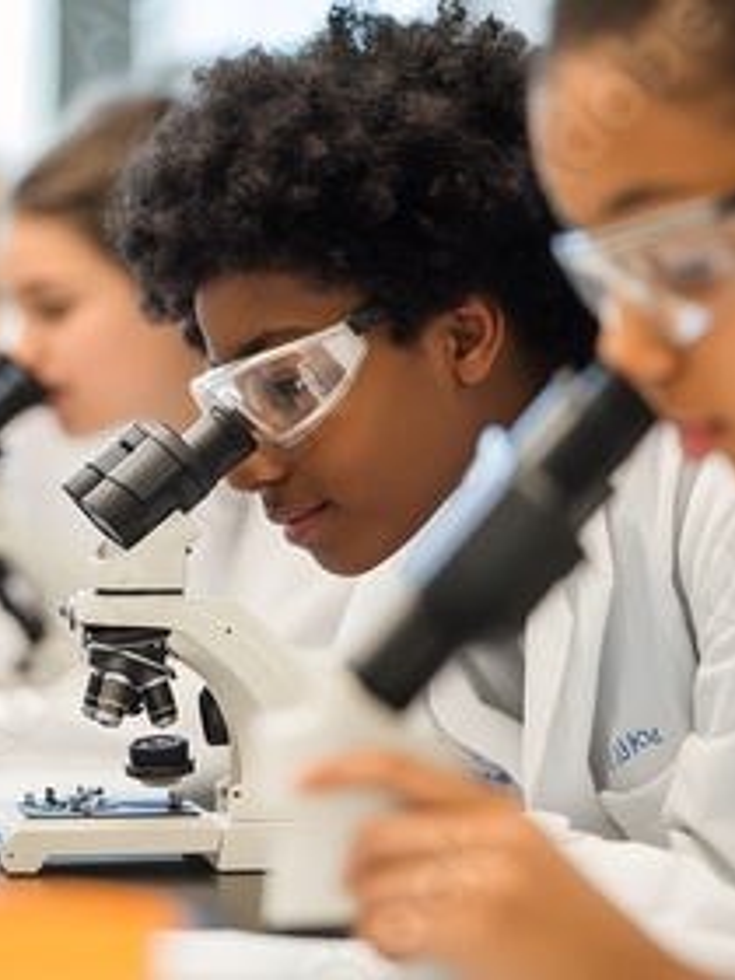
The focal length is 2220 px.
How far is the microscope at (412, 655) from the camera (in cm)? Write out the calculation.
Endpoints: (608, 367), (262, 919)
Actual span ≈ 36.5 cm
Span in pixels = √((608 − 262)² + (919 − 367)²) = 651 px
Depth = focal length × actual span ÷ span in pixels = 2220 × 36.5 ÷ 651 = 124.5 cm
